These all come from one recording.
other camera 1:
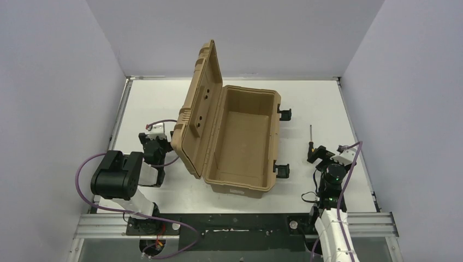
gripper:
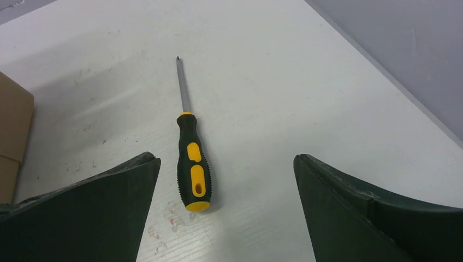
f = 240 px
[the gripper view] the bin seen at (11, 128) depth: 11 inches.
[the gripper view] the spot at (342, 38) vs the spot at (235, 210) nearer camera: The spot at (235, 210).
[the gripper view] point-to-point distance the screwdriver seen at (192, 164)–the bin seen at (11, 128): 9 inches.
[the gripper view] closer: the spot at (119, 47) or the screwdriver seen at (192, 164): The screwdriver seen at (192, 164).
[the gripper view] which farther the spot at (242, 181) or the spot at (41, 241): The spot at (242, 181).
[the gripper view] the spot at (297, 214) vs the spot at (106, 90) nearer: The spot at (297, 214).
